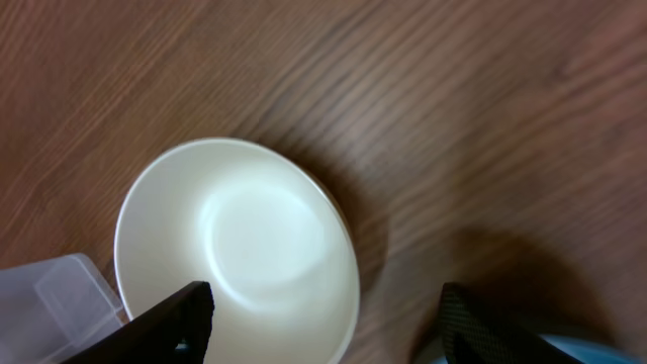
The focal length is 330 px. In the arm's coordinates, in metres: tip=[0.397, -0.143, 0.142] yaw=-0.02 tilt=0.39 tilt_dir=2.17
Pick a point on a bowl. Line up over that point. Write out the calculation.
Bowl: at (229, 222)
Spot straight below the gripper: (369, 205)
Offset right in the picture ≈ -0.110 m
Offset up in the picture ≈ -0.017 m
Picture right, in the arm's axes = (cos(yaw), sin(yaw)) = (cos(-0.02), sin(-0.02)) = (1.000, -0.020)
Picture up, in the arm's axes = (-sin(yaw), cos(yaw)) = (0.020, 1.000)
Move = offset right · picture right + offset up · picture up = -0.110 · (1.000, -0.020) + (-0.017) · (0.020, 1.000) = (-0.110, -0.015) m
Target = tip + move = (0.397, -0.143) + (-0.110, -0.015) = (0.287, -0.158) m
Distance to move = √((-0.110)² + (-0.015)²) = 0.111 m
Lined up before the move (within 0.02 m)? 0.111 ≥ 0.02, so no
